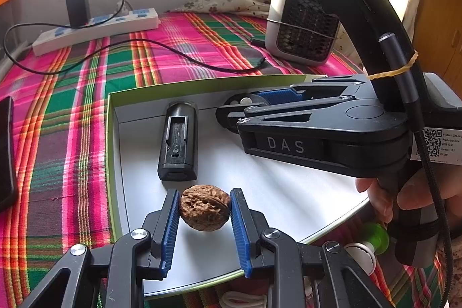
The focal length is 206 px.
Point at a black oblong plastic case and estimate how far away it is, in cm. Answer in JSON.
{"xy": [178, 142], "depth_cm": 14.4}
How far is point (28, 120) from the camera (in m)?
0.169
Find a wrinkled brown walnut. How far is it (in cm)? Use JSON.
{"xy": [205, 207], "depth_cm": 10.7}
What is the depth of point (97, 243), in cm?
11.2
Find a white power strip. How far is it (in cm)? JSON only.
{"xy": [97, 30], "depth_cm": 29.4}
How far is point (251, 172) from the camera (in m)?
0.158
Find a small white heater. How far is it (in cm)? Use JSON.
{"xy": [303, 21], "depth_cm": 24.1}
